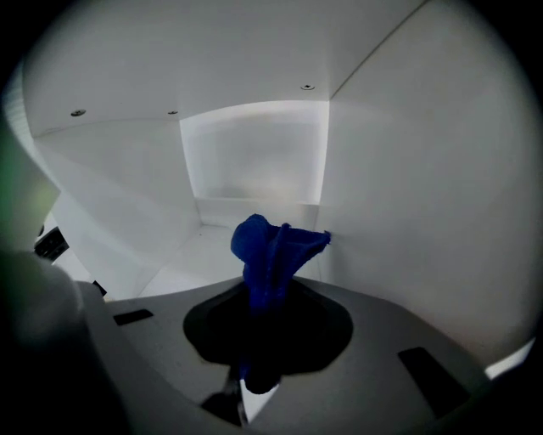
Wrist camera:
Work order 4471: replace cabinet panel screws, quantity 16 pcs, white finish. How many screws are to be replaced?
16 pcs
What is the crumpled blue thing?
It looks like a piece of blue cloth.
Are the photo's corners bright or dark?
The corners are dark, as in a wide-angle lens view.
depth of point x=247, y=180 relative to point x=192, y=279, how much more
Point x=247, y=180 sits 0.084 m further back.
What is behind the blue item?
A white, box-like space with smooth panels is behind it.
